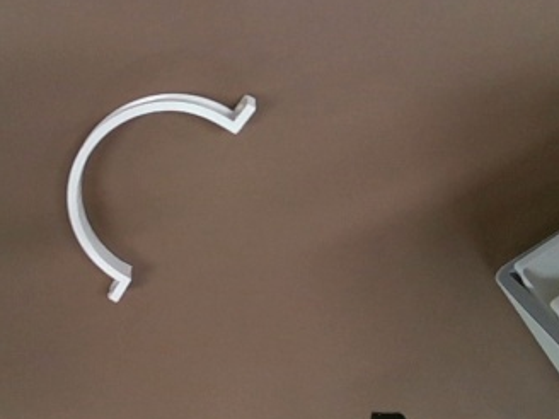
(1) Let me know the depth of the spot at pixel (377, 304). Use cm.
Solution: approximately 60.1 cm
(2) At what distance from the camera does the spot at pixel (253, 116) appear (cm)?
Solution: approximately 51.7 cm
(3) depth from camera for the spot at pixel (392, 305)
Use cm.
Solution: approximately 60.4 cm
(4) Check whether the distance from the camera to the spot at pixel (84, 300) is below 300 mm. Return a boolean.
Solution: false
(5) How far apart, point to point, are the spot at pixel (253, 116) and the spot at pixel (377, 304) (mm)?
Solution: approximately 207 mm
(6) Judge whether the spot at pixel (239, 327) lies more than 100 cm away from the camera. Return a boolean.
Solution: false
